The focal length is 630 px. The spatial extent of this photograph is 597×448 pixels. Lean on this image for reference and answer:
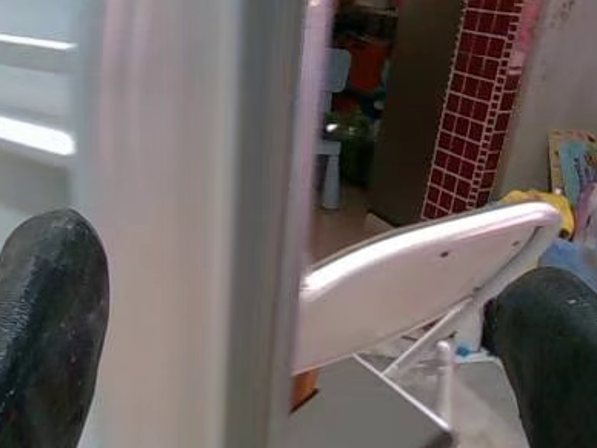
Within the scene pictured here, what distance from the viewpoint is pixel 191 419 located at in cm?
38.8

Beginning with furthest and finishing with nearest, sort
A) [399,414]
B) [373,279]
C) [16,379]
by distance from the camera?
1. [399,414]
2. [373,279]
3. [16,379]

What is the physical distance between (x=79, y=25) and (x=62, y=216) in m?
0.182

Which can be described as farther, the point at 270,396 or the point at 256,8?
the point at 270,396

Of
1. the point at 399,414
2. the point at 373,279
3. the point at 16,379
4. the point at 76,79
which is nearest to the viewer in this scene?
the point at 16,379

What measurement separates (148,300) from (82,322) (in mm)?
259

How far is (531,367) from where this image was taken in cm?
9.1

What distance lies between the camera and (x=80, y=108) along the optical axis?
10.26 inches

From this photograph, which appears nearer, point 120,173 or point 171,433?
point 120,173

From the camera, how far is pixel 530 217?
68.5cm

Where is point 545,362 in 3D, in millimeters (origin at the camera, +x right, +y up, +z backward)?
(34, -19, -87)

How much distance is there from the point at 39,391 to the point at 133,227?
24.8cm

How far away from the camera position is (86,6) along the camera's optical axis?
24.9 centimetres

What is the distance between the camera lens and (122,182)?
0.291 m

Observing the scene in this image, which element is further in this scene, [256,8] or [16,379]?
[256,8]

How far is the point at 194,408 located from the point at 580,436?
33.9 cm

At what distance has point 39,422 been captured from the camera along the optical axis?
0.210 feet

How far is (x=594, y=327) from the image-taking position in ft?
0.265

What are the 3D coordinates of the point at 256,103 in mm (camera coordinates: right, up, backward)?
(-23, 62, -325)

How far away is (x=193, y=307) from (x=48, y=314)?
29.2 centimetres

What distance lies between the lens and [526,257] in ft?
2.418

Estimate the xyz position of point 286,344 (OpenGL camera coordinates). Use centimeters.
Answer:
(-0.8, -7.6, -38.7)

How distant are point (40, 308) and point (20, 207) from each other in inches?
15.92
